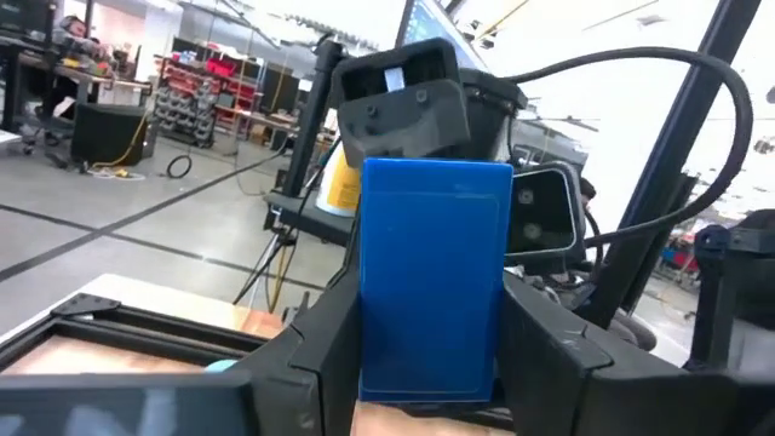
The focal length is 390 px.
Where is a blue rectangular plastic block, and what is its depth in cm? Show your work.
Location: (434, 201)
Opposite edges: (428, 401), (437, 160)
Size in pixels = sqrt((437 - 428)^2 + (401 - 160)^2) = 241 px
Physical size ≈ 5.8 cm
Depth = focal length * physical size / size in pixels = 390 * 5.8 / 241 = 9.4 cm
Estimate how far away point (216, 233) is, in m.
2.991
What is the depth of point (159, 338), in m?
0.531
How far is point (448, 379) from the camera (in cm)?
9.4
